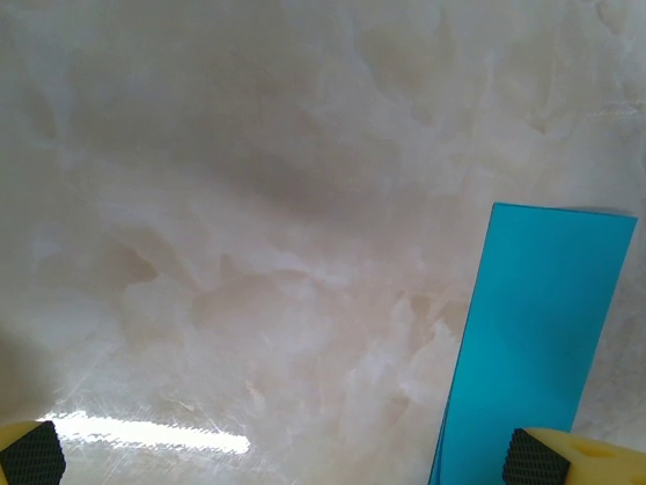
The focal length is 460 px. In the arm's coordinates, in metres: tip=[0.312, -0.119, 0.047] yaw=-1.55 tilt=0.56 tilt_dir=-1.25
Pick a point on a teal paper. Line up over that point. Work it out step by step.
Teal paper: pixel (550, 265)
Going straight down, the gripper lands at: (216, 376)
Offset right in the picture ≈ 0.146 m
Offset up in the picture ≈ 0.013 m
Picture right, in the arm's axes = (cos(yaw), sin(yaw)) = (cos(-1.55), sin(-1.55)) = (0.021, -1.000)
Picture up, in the arm's axes = (-sin(yaw), cos(yaw)) = (1.000, 0.021)
Move = offset right × picture right + offset up × picture up = 0.146 × (0.021, -1.000) + 0.013 × (1.000, 0.021) = (0.016, -0.146) m
Target = tip + move = (0.312, -0.119) + (0.016, -0.146) = (0.328, -0.265) m
Distance to move = √(0.016² + (-0.146)²) = 0.147 m
Lined up before moving (within 0.02 m)? 0.147 ≥ 0.02, so no
